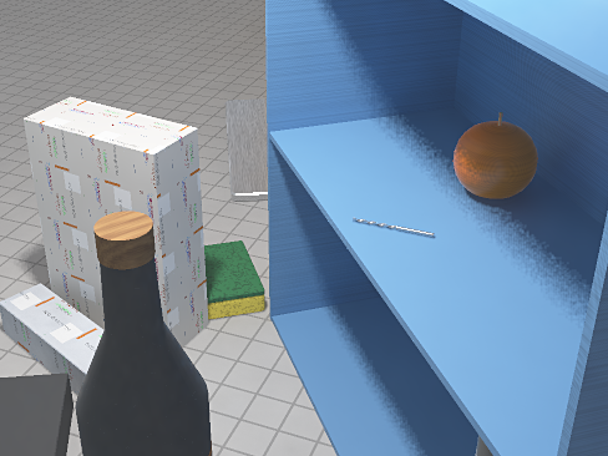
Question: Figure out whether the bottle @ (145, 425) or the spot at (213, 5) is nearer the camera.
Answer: bottle @ (145, 425)

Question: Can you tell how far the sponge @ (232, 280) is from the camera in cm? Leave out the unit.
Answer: 87.4

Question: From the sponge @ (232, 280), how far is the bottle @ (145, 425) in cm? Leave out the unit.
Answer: 42.6

